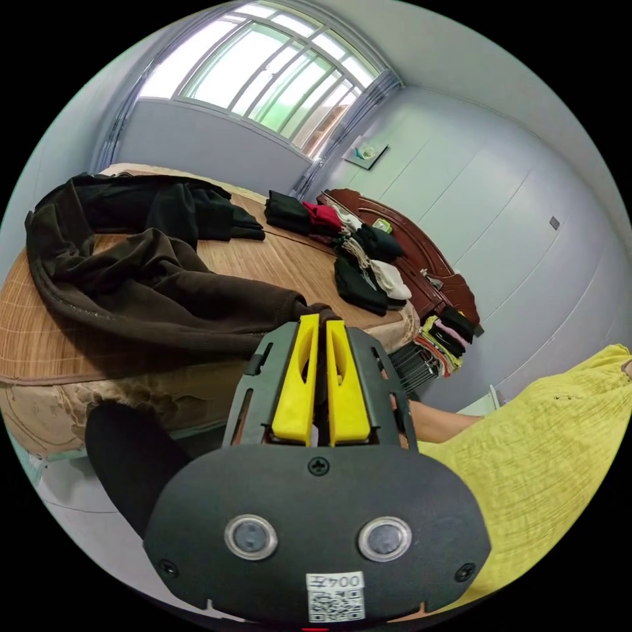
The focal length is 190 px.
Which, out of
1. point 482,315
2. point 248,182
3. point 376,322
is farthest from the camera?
point 248,182

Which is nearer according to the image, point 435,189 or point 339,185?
point 435,189

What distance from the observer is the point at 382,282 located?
1.244 meters

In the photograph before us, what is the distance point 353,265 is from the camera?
1.476 m

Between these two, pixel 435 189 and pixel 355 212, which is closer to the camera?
pixel 435 189

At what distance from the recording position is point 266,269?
75.3 cm

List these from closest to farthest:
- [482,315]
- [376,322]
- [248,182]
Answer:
[376,322] < [482,315] < [248,182]

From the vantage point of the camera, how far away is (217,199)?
672 millimetres

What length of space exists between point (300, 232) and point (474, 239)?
5.675ft

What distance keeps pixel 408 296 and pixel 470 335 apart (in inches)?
23.81

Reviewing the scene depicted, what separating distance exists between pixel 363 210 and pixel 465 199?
1.245 m

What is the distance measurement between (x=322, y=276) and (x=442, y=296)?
4.097 feet

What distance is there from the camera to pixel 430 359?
133.1 cm

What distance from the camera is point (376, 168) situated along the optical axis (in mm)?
1947

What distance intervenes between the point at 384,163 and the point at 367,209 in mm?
775

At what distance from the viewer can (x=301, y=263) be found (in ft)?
3.286

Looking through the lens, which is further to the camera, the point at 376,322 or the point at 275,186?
the point at 275,186

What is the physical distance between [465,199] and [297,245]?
1883 millimetres

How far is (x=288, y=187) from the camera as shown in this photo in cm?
243.4

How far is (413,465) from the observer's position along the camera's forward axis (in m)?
0.044

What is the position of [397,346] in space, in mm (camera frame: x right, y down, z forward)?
(589, 182, 1302)

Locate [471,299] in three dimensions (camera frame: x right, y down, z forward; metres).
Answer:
(1.481, -0.220, 1.431)

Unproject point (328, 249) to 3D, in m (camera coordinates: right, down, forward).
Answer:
(0.088, -0.620, 1.530)
